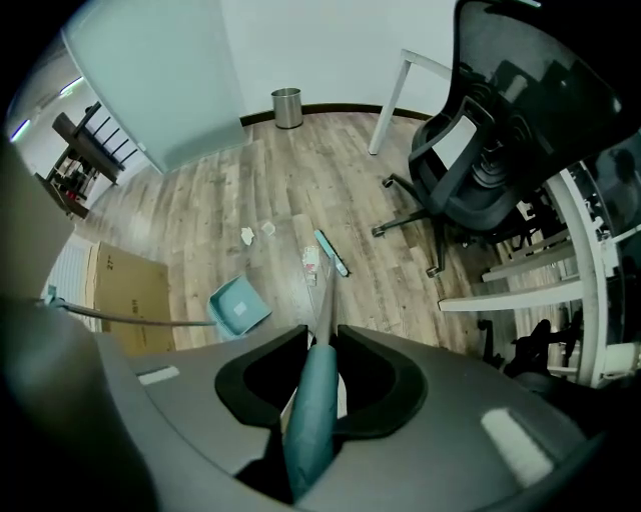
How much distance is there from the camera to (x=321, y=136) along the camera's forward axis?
105.0cm

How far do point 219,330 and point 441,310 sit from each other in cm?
118.2

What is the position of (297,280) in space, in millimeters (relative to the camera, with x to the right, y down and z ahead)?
(-122, 137, 710)

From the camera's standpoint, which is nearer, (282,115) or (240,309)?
(240,309)

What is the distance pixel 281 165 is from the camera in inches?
36.50

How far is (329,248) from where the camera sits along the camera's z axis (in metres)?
0.708

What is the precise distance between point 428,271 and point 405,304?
0.774 ft

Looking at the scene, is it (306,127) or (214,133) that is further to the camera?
(306,127)

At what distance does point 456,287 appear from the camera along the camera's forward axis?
74.0cm

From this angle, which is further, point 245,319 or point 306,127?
point 306,127

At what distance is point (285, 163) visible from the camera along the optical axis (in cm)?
93.5

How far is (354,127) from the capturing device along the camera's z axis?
1.125 metres

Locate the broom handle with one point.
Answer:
[312,410]

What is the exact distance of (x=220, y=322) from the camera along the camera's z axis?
0.556 m

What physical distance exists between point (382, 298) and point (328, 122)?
1.500 m

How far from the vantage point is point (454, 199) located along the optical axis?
377 millimetres

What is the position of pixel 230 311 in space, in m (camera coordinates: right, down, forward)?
(-0.443, 0.286, 0.630)

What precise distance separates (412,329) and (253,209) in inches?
42.84
